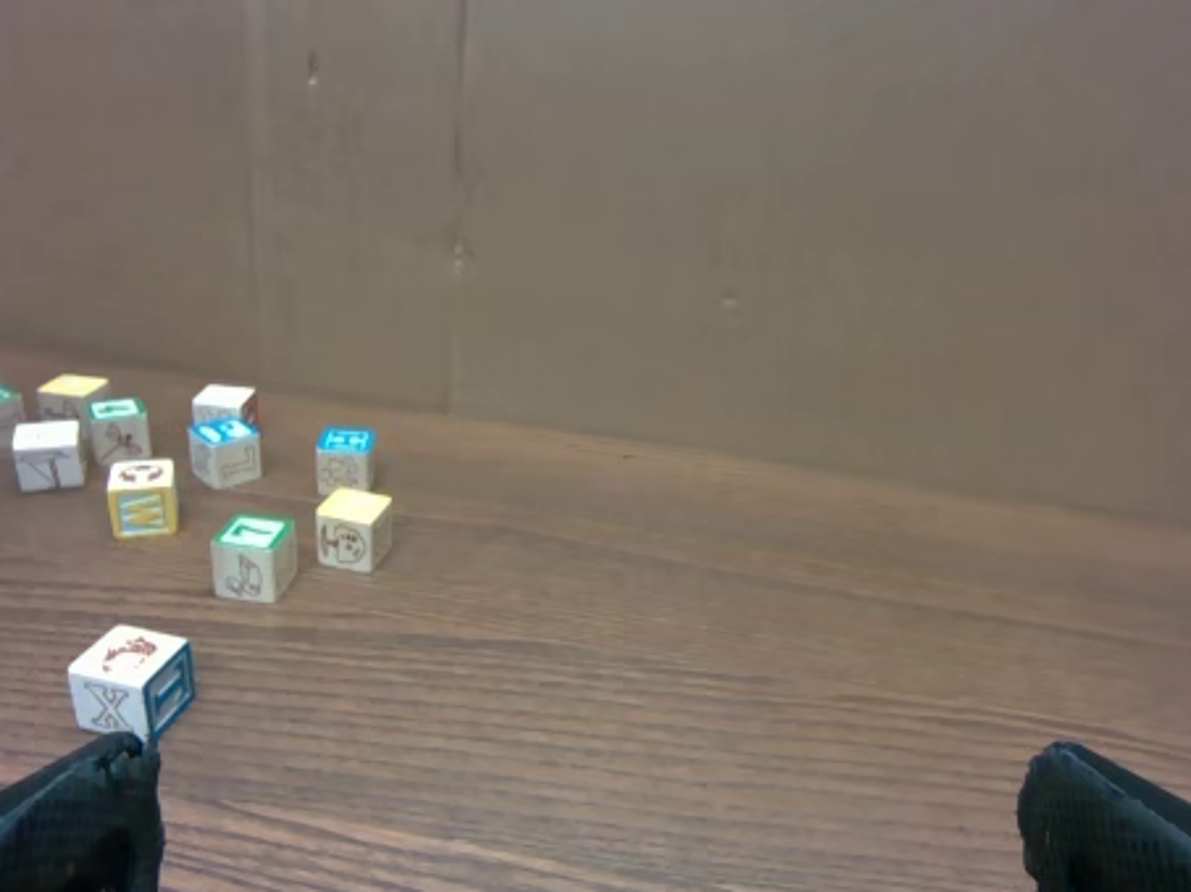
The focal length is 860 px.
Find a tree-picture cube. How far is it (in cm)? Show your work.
Location: (350, 522)
Edges: (353, 490), (353, 569)
Size in the image = 569 - 490 = 79 px
Physical size ≈ 4.1 cm
Depth = focal length · physical size / size in the image = 860 · 4.1 / 79 = 44.6 cm
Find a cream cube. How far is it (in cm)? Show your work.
Location: (48, 438)
Edges: (42, 421), (52, 488)
Size in the image = √((52 - 42)² + (488 - 421)²) = 68 px
Physical size ≈ 3.8 cm
Depth = focal length · physical size / size in the image = 860 · 3.8 / 68 = 48.1 cm
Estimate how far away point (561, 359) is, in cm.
61.7
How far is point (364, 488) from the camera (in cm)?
50.4
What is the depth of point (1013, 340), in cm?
58.2
